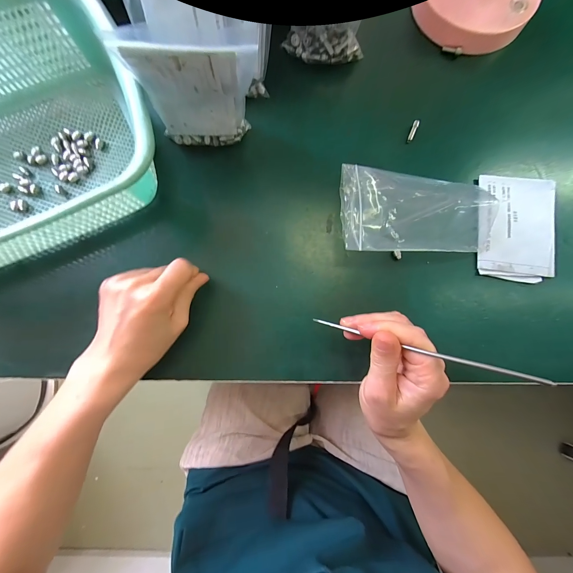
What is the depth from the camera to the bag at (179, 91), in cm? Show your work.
Edge pixels: (106, 46), (257, 46)
Real span across the view ≈ 13.2 cm
Span in pixels = 257 − 106 = 151 px
Focal length ≈ 260 px
Distance from the camera = focal length × real span ÷ span in pixels = 260 × 13.2 ÷ 151 = 22.7 cm
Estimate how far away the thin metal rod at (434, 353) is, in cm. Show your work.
Edge pixels: (314, 321), (556, 386)
Real span across the view ≈ 17.6 cm
Span in pixels = √((556 − 314)² + (386 − 321)²) = 251 px
Distance from the camera = focal length × real span ÷ span in pixels = 260 × 17.6 ÷ 251 = 18.2 cm
